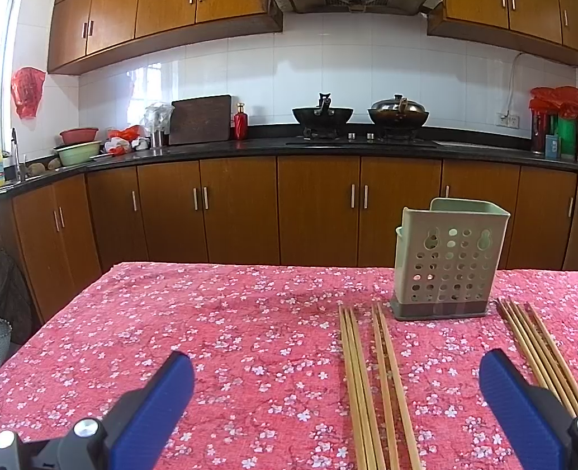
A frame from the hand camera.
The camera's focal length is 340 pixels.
Camera distance of the table at 185,320? Answer: Roughly 415 mm from the viewpoint.
What's the straight distance from the pale green holder at 448,261 over to the table at 185,320? Answer: Estimated: 331 mm.
How much distance lies between the spot at 554,410 and the spot at 517,344, point to point? Answer: It comes to 333 mm.
Which one is less deep in the scene, the spot at 517,344 or the spot at 176,136? Answer: It's the spot at 517,344.
What's the camera depth reading for the pale green holder at 448,261? Answer: Depth: 368 mm.
Report the depth difference of the spot at 107,141 with respect to the spot at 530,451. Answer: The spot at 107,141 is 2106 mm farther back.
